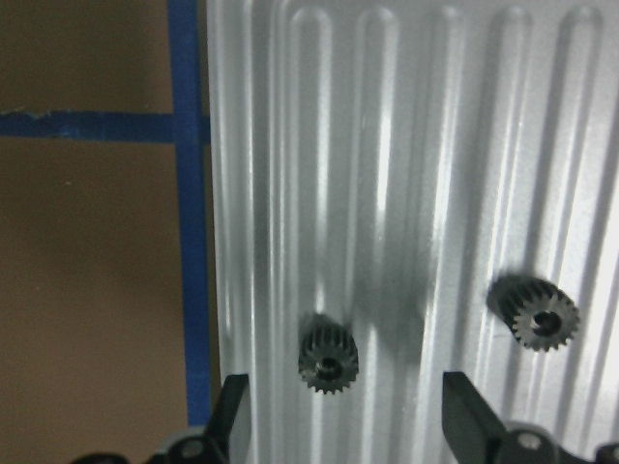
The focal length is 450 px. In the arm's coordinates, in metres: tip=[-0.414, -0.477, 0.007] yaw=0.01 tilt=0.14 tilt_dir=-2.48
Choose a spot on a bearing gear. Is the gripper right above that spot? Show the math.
Bearing gear: at (327, 357)
Spot straight below the gripper: (344, 393)
Offset right in the image ≈ -0.006 m
Offset up in the image ≈ 0.012 m
Image right, in the arm's axes = (cos(yaw), sin(yaw)) = (cos(0.01), sin(0.01)) = (1.000, 0.010)
Image up, in the arm's axes = (-sin(yaw), cos(yaw)) = (-0.010, 1.000)
Move = offset right · image right + offset up · image up = -0.006 · (1.000, 0.010) + 0.012 · (-0.010, 1.000) = (-0.006, 0.012) m
Goal = tip + move = (-0.414, -0.477) + (-0.006, 0.012) = (-0.420, -0.465) m
Distance to move = √((-0.006)² + 0.012²) = 0.013 m
Lined up (within 0.02 m)? 0.013 < 0.02, so yes
